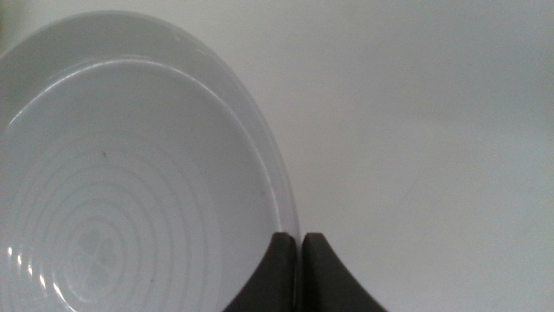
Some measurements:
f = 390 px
* **the point at (420, 297) camera range:** 215 mm.
* **distance from camera to the point at (356, 239):** 232 mm.
* **distance camera to the point at (131, 209):** 164 mm.
* **dist the point at (434, 90) to the point at (131, 209):** 185 mm.
* **estimated depth of the point at (474, 170):** 226 mm.
